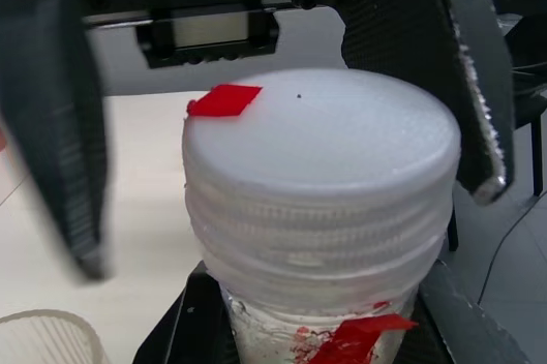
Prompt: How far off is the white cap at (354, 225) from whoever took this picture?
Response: about 4.9 cm

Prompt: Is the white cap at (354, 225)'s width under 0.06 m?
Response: yes

